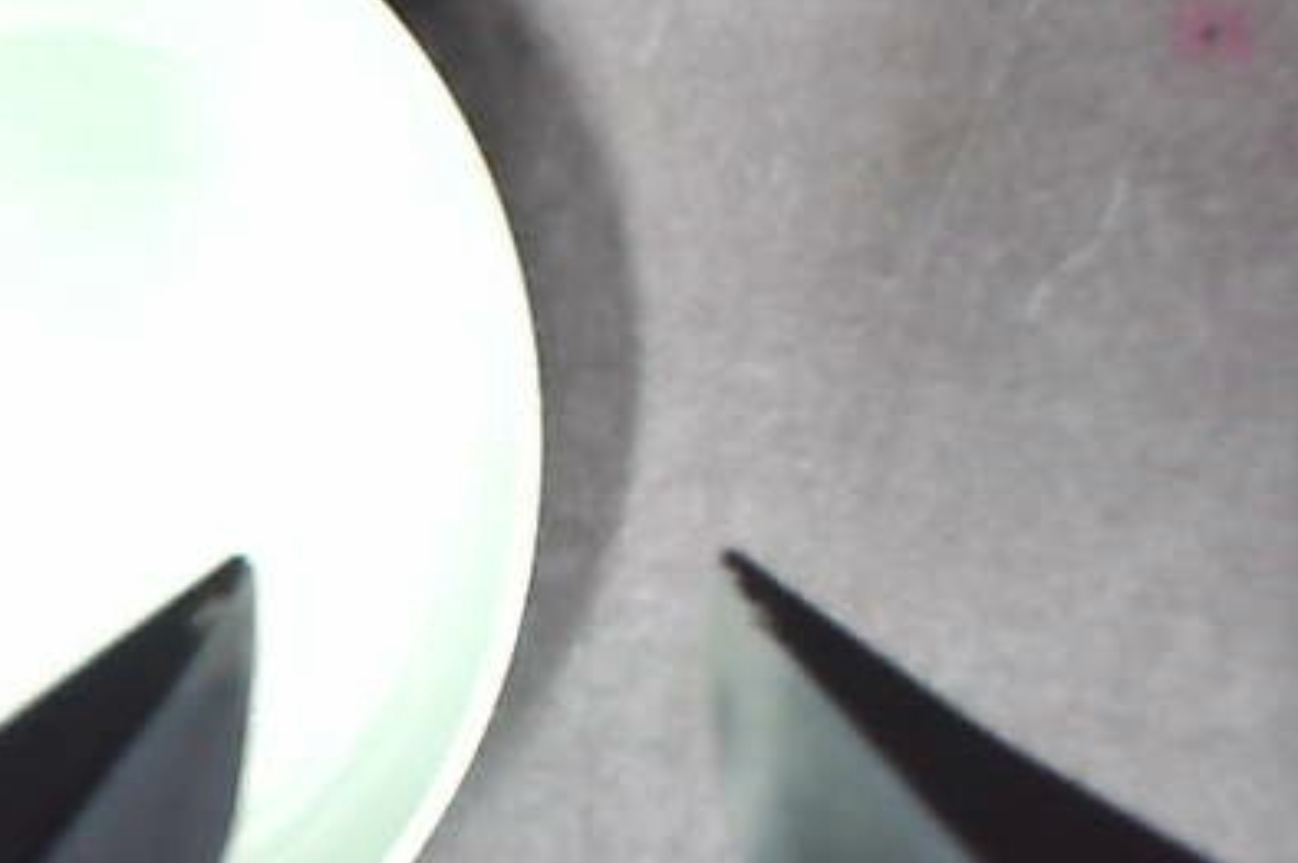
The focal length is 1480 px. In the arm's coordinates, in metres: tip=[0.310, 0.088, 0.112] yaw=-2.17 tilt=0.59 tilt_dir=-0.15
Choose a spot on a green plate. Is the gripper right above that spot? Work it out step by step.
Green plate: pixel (4, 242)
Going straight down, the gripper lands at: (661, 570)
Error right in the picture ≈ -0.115 m
Error up in the picture ≈ 0.056 m
Picture right, in the arm's axes = (cos(yaw), sin(yaw)) = (cos(-2.17), sin(-2.17)) = (-0.564, -0.826)
Picture up, in the arm's axes = (-sin(yaw), cos(yaw)) = (0.826, -0.564)
Move = error right · picture right + error up · picture up = -0.115 · (-0.564, -0.826) + 0.056 · (0.826, -0.564) = (0.111, 0.063) m
Goal = tip + move = (0.310, 0.088) + (0.111, 0.063) = (0.421, 0.151) m
Length of the move = √(0.111² + 0.063²) = 0.128 m
Lined up (within 0.02 m)? 0.128 ≥ 0.02, so no
